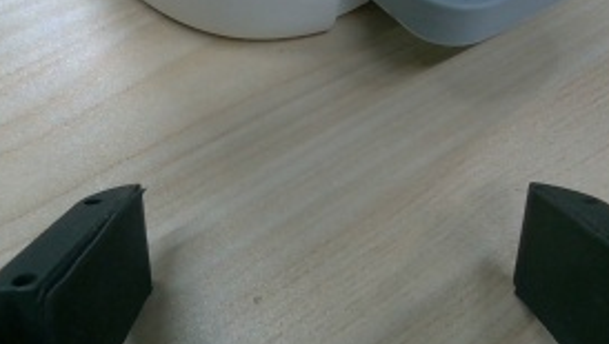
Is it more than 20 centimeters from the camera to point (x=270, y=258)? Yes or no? No.
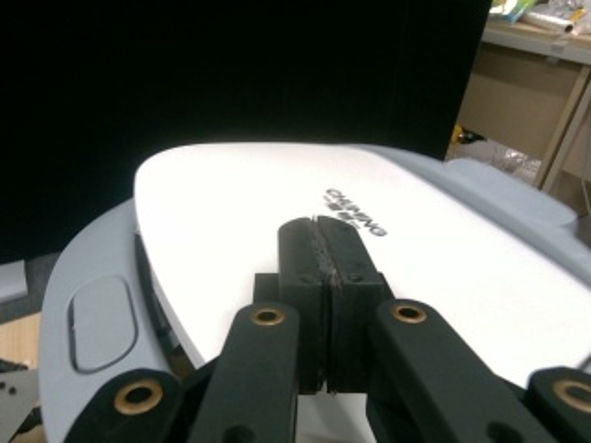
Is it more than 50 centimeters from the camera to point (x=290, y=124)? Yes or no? Yes.
